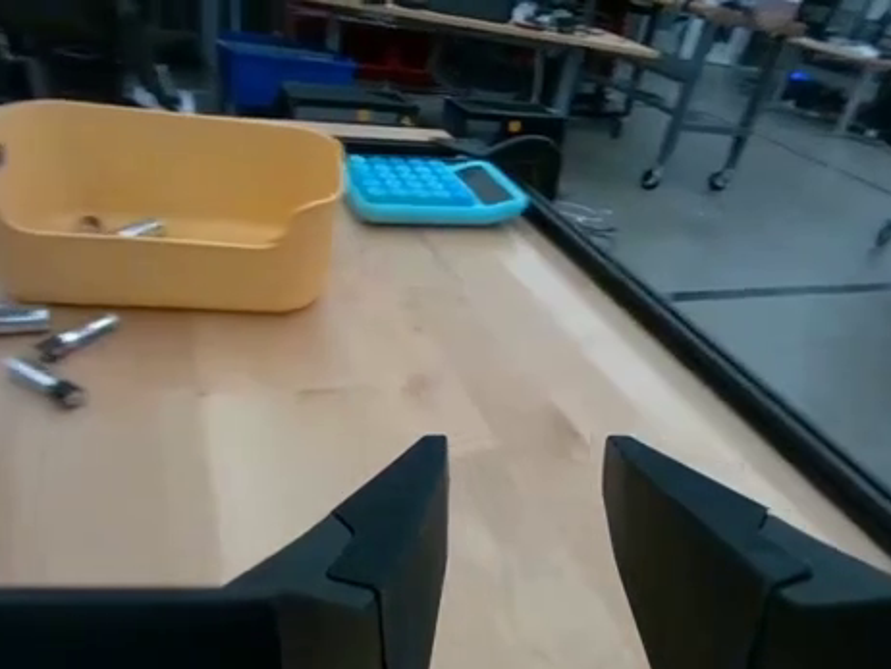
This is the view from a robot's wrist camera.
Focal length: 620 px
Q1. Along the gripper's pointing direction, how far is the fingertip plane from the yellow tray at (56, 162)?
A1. Along the tool axis, the yellow tray at (56, 162) sits beyond the tool tip by 12.9 in.

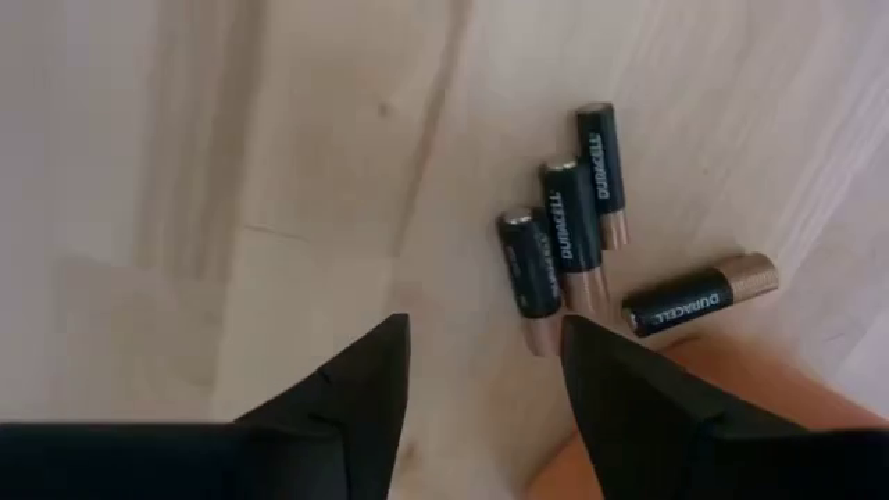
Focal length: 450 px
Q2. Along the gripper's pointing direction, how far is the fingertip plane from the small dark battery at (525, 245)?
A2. Along the tool axis, the small dark battery at (525, 245) sits beyond the tool tip by 1.2 in.

